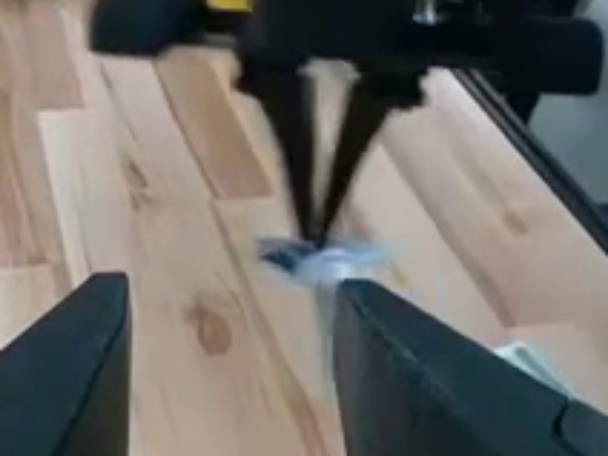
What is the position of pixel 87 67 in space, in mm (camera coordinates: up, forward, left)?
(113, 636, 153)

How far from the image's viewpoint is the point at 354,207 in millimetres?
569

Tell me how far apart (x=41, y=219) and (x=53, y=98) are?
0.123m

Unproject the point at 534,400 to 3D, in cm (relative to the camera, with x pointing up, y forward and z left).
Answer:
(-1.4, 8.0, -1.8)

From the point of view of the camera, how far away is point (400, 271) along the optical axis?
0.533 m

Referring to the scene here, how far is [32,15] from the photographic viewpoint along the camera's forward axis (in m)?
0.675

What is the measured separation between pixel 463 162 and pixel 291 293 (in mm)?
182

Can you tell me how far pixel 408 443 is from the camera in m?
0.087

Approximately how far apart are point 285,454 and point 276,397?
3.2 centimetres

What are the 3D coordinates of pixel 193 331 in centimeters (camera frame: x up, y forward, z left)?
(-5.2, 46.9, 5.7)

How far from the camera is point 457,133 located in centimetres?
65.2

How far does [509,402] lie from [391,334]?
0.016 m

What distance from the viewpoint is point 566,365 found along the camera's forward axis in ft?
1.645

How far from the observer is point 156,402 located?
0.430 m

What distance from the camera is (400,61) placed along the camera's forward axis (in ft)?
1.117

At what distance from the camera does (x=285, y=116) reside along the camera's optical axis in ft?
1.175

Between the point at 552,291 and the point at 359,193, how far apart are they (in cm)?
12.2
